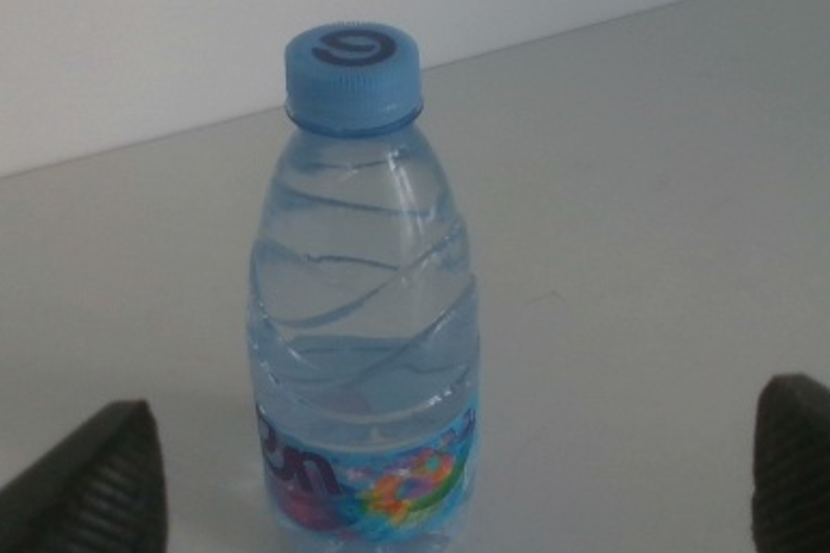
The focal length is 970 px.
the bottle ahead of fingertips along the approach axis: 0.118 m
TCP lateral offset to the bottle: 0.021 m to the left
